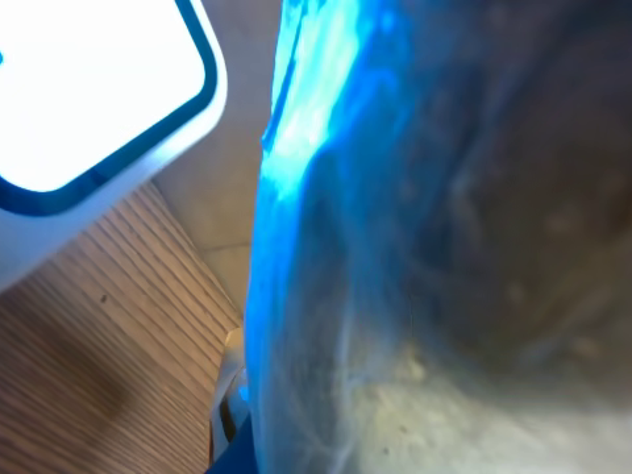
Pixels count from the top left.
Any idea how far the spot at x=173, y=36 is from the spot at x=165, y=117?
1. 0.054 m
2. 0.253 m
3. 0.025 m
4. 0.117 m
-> 3.
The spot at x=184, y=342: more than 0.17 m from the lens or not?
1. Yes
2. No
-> 1.
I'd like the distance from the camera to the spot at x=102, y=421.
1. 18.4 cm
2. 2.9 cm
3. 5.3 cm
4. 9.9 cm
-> 1.
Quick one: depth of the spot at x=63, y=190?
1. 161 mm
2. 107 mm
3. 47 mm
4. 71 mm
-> 2.
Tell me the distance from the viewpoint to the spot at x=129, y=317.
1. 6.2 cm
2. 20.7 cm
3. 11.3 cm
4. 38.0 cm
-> 2.
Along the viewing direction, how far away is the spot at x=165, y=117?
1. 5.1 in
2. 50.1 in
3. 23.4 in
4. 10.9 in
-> 1.
